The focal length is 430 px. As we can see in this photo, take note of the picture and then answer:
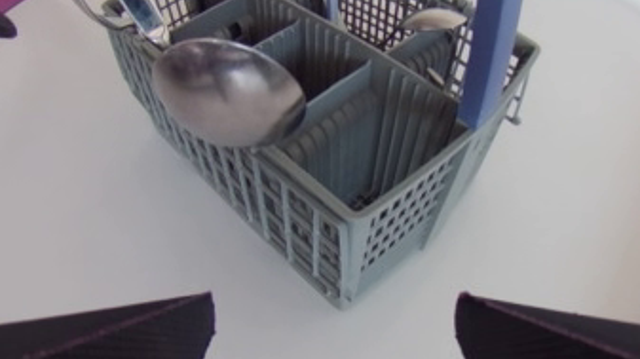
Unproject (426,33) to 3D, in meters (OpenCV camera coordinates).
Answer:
(0.056, -0.079, 0.217)

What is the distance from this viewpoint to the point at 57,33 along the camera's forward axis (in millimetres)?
426

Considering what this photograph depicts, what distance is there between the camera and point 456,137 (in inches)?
6.97

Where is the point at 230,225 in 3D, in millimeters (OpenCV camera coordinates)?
(-59, 30, 279)

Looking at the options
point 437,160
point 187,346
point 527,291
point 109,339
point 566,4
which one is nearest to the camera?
point 109,339

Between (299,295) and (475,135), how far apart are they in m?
0.142

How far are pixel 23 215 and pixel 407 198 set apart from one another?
0.295m

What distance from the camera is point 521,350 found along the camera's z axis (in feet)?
0.263

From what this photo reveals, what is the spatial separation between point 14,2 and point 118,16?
45.5 cm

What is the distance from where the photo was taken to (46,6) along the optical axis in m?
0.469

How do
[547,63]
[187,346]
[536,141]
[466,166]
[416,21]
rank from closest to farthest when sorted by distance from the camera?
1. [187,346]
2. [466,166]
3. [416,21]
4. [536,141]
5. [547,63]

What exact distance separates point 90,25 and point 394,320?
1.463 ft

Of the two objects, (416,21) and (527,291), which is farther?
(527,291)

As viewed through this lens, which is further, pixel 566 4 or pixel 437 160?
pixel 566 4

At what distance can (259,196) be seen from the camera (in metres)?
0.201

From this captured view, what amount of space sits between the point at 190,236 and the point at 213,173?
2.00 inches

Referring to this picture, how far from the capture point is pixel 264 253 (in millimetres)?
267

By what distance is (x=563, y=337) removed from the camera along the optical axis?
6.6cm

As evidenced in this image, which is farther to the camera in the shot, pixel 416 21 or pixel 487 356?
pixel 416 21

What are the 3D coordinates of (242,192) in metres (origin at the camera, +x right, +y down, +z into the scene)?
(-0.040, 0.007, 0.222)

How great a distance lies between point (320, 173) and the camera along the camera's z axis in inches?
8.46

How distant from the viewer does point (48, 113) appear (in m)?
0.348

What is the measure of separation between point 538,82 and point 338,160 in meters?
0.251
